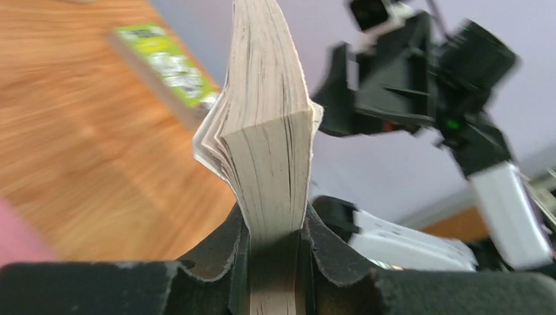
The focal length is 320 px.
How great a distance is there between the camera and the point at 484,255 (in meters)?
0.479

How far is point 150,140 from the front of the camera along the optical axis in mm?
465

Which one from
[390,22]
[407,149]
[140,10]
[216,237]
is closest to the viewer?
[216,237]

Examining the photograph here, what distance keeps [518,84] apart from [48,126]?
33.28 inches

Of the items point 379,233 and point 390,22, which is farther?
point 379,233

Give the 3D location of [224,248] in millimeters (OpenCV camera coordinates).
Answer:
(-14, 25, 86)

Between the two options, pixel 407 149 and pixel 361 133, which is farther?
pixel 407 149

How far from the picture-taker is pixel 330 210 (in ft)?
1.593

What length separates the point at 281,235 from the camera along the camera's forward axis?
107mm

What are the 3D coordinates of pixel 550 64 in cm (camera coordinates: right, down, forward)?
(56.0, -19.1, 64.9)

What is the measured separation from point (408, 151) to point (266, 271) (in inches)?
28.05

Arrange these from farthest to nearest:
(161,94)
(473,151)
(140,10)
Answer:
(140,10) > (161,94) > (473,151)

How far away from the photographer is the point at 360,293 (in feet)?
0.133

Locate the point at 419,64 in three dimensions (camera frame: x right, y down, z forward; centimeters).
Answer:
(12.3, -8.1, 27.6)

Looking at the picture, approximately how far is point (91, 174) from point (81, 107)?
97 millimetres

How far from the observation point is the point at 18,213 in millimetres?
288

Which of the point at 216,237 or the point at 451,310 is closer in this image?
the point at 451,310

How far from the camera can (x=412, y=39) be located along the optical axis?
27.2 centimetres

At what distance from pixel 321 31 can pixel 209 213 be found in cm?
43.7

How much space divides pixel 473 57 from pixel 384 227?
0.878 feet

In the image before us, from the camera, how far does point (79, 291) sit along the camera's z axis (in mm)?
31

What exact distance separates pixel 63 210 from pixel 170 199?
136 mm

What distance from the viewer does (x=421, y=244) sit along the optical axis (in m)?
0.475
